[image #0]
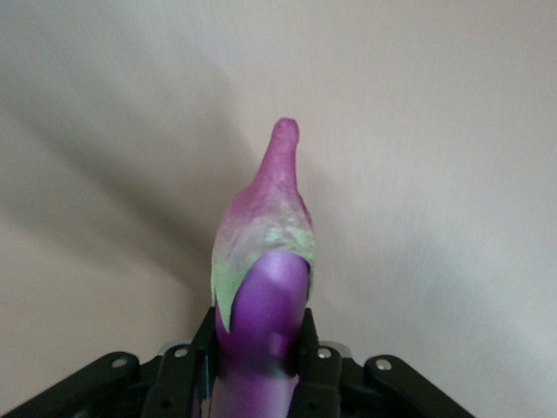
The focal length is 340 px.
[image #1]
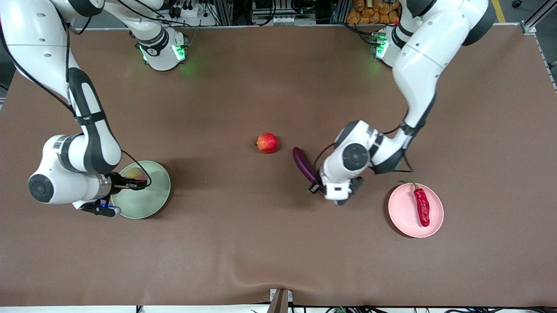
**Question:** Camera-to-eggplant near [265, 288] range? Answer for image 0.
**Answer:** 108 mm

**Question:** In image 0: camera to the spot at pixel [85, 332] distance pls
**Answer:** 195 mm

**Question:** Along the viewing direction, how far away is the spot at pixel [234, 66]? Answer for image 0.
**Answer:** 158 mm

